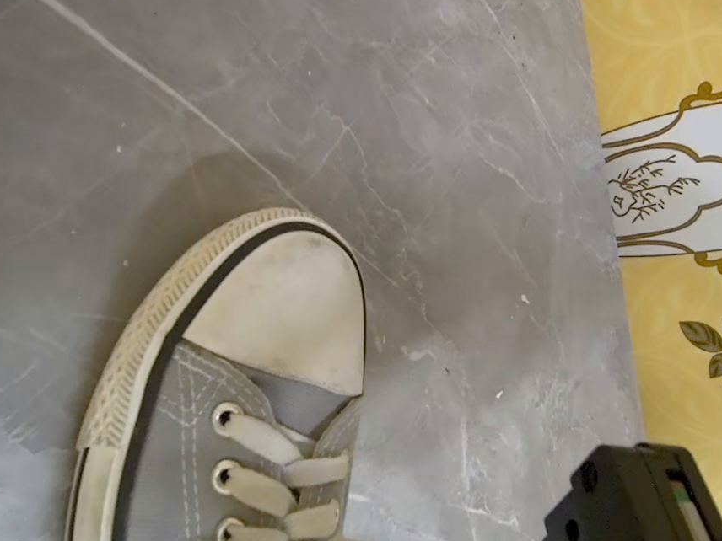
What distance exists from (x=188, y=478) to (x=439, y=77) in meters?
0.25

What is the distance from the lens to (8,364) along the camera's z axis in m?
0.16

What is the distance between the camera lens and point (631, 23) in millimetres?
539

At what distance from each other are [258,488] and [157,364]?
0.04 metres

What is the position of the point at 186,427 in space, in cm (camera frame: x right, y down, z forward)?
(-5.0, 4.3, 16.2)

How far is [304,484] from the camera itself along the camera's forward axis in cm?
17.0

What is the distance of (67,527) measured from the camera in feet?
0.52

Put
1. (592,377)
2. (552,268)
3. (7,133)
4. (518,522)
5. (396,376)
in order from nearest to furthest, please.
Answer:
(7,133) < (396,376) < (518,522) < (552,268) < (592,377)

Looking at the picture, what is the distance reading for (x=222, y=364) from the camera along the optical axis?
0.540 ft

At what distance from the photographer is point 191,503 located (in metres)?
0.16

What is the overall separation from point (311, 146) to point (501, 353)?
0.18m

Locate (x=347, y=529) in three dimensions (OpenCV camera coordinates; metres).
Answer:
(-0.005, 0.108, 0.242)

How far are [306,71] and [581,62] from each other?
31.4cm

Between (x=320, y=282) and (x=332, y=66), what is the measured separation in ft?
0.39

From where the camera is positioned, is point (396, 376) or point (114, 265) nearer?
point (114, 265)

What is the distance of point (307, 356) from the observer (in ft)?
0.59

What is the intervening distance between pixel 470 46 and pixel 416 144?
9.0 centimetres

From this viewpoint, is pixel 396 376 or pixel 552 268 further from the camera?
pixel 552 268

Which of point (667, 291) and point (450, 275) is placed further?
point (667, 291)

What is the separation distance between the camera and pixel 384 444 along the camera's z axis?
0.867ft

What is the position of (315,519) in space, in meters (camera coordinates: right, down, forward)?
(-0.014, 0.072, 0.168)

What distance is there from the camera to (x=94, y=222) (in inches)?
7.16

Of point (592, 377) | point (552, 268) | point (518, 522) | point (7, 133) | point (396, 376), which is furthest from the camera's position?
point (592, 377)
